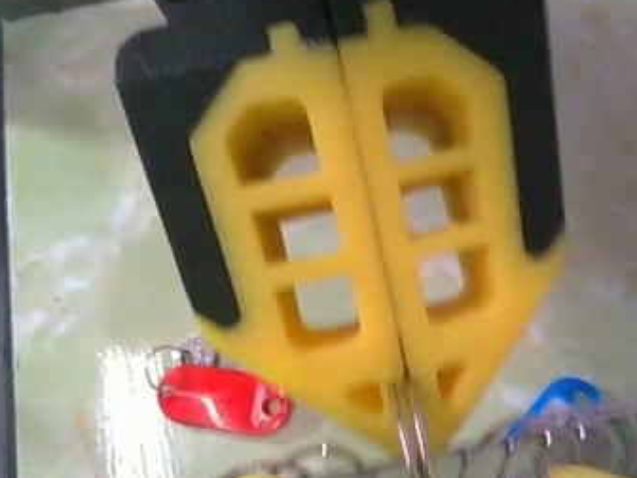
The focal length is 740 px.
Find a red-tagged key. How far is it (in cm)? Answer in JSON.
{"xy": [224, 399], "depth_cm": 26.4}
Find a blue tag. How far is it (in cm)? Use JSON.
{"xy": [560, 399], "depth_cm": 25.3}
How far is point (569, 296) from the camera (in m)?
0.279
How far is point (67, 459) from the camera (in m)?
0.264
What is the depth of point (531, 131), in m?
0.096
